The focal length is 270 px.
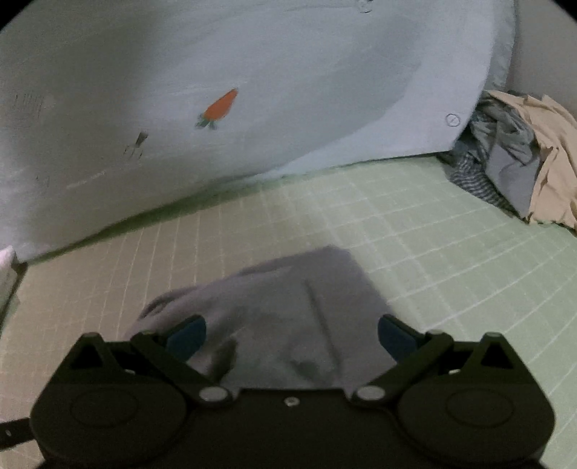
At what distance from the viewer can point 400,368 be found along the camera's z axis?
65mm

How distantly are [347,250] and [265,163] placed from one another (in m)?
0.217

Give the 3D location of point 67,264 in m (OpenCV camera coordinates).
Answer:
(-0.461, 0.033, 0.396)

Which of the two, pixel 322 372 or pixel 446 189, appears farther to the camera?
pixel 446 189

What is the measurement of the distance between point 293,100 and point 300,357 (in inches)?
13.67

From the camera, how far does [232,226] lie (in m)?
0.397

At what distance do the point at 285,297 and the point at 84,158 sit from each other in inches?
14.42

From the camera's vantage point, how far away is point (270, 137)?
399 mm

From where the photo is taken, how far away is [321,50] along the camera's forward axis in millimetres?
310

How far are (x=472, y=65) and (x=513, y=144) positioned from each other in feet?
0.613

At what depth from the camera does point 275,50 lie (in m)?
0.290

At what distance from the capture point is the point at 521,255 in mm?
275

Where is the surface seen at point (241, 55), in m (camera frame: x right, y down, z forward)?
(-0.070, -0.255, 0.280)

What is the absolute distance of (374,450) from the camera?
38 mm

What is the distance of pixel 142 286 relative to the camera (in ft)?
1.073

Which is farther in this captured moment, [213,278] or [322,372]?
[213,278]

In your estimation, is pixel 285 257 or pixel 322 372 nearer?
pixel 322 372
